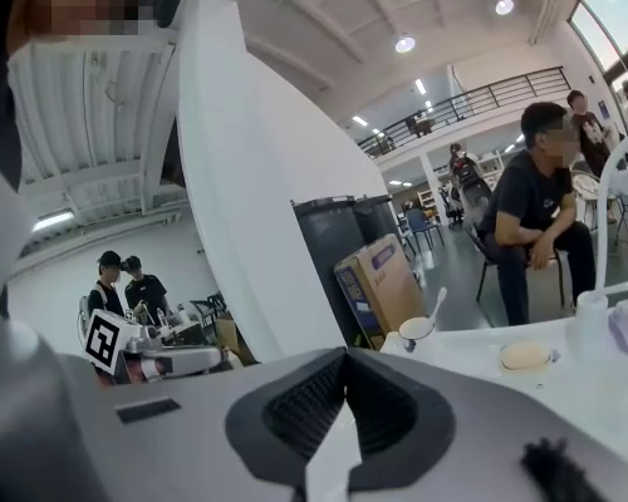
Relative to the camera, the spot at (176, 283) sits at a depth of 329 cm.
The spot at (231, 281) is at a depth of 57 cm.
Measured from the camera, the farther of the spot at (329, 226) and the spot at (261, 166) is the spot at (329, 226).
